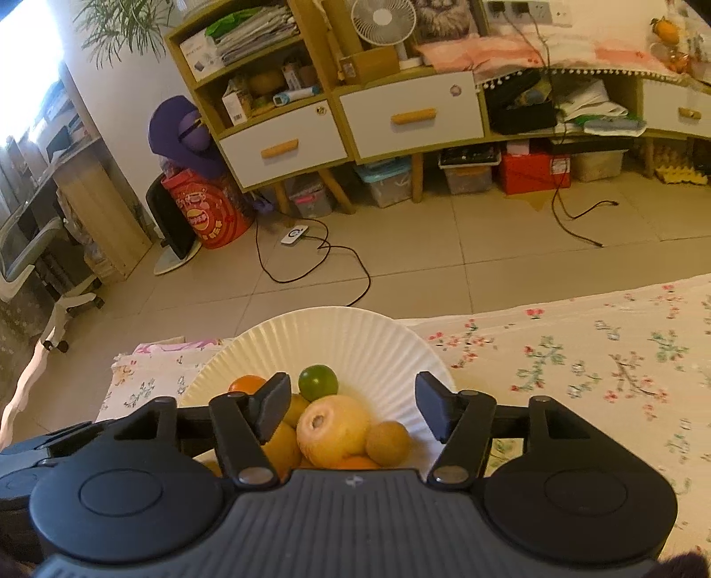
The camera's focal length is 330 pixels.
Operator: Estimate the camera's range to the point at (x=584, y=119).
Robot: 63.1 centimeters.
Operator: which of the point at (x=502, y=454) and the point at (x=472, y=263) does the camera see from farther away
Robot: The point at (x=472, y=263).
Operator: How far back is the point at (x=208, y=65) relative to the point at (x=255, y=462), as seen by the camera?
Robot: 64.2 centimeters.
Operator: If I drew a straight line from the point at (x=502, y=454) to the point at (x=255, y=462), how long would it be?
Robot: 16.9 centimeters.
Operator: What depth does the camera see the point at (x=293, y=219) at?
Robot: 111.9 centimeters.
